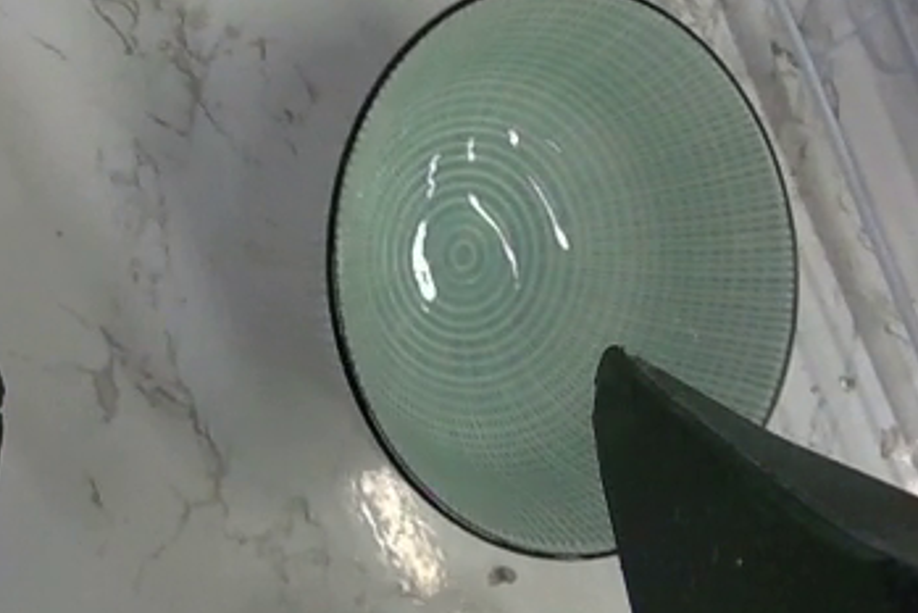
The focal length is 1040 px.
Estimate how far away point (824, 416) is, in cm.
30.3
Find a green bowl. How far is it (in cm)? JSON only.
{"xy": [558, 196], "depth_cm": 24.7}
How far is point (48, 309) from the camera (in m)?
0.21
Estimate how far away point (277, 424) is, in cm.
23.4
